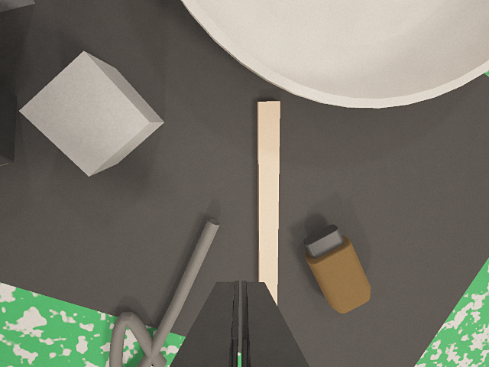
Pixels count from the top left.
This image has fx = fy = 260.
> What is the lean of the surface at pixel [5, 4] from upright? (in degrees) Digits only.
0
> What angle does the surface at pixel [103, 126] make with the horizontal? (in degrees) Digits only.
0
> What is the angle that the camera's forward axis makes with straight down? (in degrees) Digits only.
15
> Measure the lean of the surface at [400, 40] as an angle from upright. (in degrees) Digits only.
69
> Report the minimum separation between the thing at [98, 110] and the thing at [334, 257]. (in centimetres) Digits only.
9.3
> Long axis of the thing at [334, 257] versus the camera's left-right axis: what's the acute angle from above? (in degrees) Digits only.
63
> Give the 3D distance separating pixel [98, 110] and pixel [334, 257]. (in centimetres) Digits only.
12.5
